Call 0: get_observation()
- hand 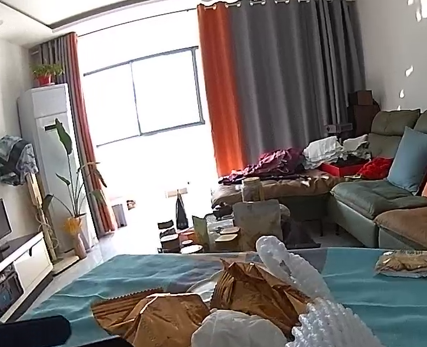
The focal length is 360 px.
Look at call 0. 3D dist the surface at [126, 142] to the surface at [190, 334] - 439 centimeters.
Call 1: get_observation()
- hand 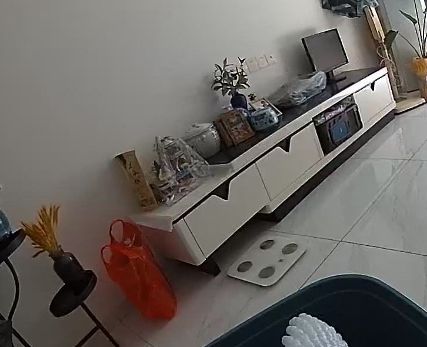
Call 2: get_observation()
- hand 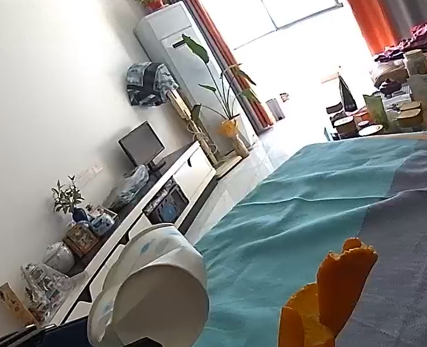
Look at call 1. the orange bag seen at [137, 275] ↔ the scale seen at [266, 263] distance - 58 centimeters.
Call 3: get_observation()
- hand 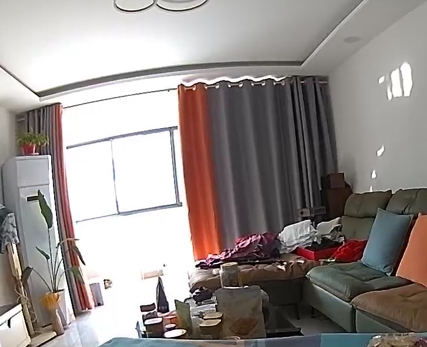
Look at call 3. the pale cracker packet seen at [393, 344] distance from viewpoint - 34 centimeters.
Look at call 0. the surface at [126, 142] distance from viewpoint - 441 centimeters.
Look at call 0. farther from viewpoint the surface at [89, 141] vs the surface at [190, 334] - The surface at [89, 141].
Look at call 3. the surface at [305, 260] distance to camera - 264 centimeters.
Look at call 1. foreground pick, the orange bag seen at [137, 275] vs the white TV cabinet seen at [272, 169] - The orange bag.
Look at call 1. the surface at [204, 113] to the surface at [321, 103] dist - 69 centimeters.
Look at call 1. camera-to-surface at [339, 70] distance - 273 centimeters.
